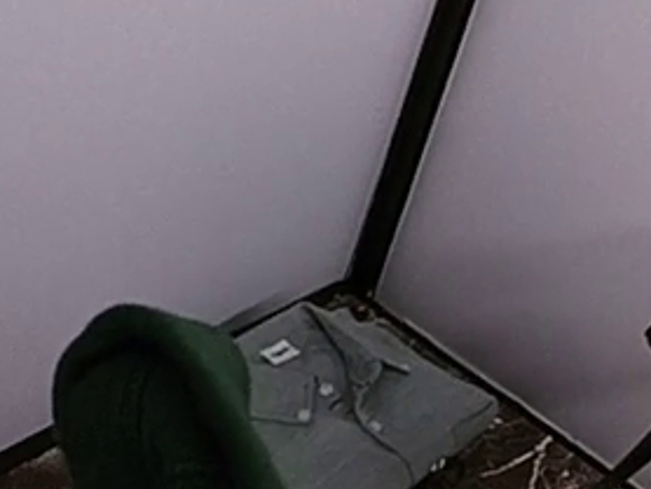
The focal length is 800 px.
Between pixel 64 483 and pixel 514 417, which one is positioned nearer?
pixel 64 483

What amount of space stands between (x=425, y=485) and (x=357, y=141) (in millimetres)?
371

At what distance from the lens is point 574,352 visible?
2.869 feet

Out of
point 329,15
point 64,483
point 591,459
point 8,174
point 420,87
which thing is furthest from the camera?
point 420,87

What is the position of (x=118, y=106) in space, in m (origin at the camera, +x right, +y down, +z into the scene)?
(-0.155, -0.105, 0.585)

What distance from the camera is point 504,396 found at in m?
0.887

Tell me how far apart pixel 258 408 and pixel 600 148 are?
430 millimetres

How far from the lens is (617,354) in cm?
83.9

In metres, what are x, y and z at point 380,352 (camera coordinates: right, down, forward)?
(0.052, 0.102, 0.759)

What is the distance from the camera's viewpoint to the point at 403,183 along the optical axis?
95.2cm

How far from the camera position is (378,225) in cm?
98.6

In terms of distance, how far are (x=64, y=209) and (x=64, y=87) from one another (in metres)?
0.103

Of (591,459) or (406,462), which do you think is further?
(591,459)

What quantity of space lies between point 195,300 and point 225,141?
17.8 centimetres

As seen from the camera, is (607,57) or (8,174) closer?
(8,174)

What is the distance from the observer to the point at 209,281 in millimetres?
795

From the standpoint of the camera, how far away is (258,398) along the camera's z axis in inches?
27.52

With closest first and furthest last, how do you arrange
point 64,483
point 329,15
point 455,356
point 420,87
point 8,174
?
point 8,174 → point 64,483 → point 329,15 → point 420,87 → point 455,356

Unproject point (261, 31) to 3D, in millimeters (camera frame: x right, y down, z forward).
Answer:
(-55, -179, 661)

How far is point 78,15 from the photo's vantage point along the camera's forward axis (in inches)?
20.17

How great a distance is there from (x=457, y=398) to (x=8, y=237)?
0.431 metres

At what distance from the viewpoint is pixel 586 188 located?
32.03 inches

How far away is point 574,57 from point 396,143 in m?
0.238
